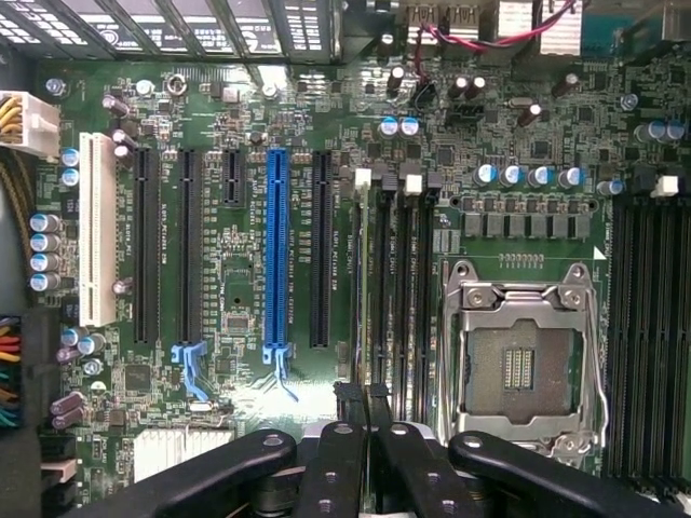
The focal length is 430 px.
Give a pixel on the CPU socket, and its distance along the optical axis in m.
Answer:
[525, 356], 0.202 m

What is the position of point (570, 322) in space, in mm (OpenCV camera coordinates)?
(106, 27, 198)

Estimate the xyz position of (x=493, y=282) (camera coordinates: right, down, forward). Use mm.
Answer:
(71, 9, 202)

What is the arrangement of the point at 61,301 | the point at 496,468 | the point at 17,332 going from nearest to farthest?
the point at 496,468
the point at 17,332
the point at 61,301

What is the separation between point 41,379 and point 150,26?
15.8 centimetres

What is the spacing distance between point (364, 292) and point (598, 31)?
0.160 meters

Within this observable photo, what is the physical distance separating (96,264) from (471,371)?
0.178m

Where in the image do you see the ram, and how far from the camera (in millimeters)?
(360, 281), 201 millimeters

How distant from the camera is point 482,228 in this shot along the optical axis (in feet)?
0.657

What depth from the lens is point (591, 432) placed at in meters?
0.202

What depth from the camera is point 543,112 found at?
20.1 cm

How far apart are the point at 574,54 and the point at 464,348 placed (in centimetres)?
13.4

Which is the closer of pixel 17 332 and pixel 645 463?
pixel 17 332

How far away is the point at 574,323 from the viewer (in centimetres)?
19.8

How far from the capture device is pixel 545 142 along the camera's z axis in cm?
20.1

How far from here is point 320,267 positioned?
0.654 feet

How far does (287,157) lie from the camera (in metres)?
0.194

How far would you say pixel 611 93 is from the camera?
20.1 centimetres
